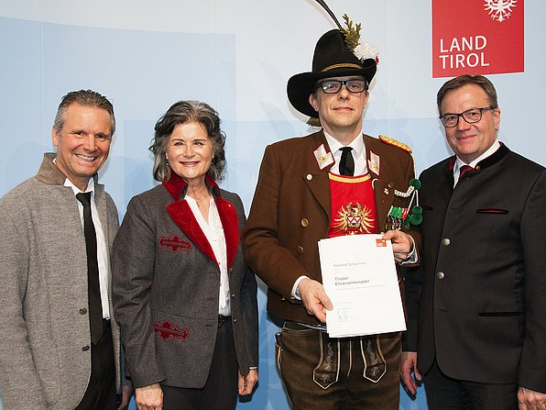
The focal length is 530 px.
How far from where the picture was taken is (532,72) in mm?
3040

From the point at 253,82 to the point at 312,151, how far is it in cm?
114

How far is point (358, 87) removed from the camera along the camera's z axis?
2372 millimetres

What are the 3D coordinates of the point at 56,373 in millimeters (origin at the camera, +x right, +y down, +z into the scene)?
(-856, 667, 2112)

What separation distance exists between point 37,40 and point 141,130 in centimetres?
73

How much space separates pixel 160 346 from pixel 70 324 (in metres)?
0.38

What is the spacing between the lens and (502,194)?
2.21m

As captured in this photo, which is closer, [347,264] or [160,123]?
[347,264]

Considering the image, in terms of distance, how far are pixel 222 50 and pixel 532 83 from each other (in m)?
1.86

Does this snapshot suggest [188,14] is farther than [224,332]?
Yes

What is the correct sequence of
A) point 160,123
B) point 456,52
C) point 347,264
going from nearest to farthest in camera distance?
point 347,264, point 160,123, point 456,52

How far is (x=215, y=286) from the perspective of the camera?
2344mm

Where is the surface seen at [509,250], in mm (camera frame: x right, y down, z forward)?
(992, 192, 2187)

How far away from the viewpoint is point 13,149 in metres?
2.97

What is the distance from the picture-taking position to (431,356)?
7.72 ft

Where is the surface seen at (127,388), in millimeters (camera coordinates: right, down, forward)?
(-708, 894, 2591)

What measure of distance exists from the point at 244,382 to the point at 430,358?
2.90ft

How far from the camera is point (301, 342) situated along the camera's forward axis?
2.28 metres

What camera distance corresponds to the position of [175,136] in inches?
96.2

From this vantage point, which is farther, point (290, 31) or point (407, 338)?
point (290, 31)

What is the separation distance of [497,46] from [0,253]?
9.25 feet

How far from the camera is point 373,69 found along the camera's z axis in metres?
2.36

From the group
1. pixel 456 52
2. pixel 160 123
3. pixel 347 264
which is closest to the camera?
pixel 347 264
